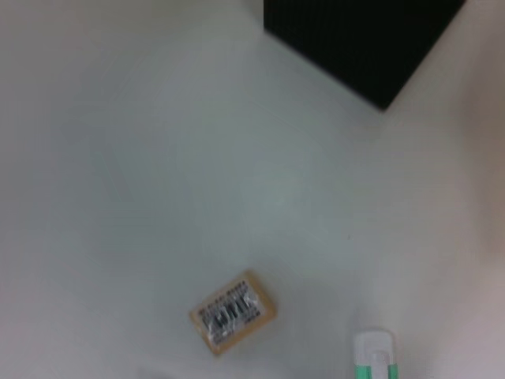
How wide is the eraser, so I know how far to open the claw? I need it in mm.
Probably around 22 millimetres.
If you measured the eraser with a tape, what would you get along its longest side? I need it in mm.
It comes to about 33 millimetres.
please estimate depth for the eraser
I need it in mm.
Around 204 millimetres.
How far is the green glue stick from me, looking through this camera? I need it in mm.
205 millimetres, roughly.
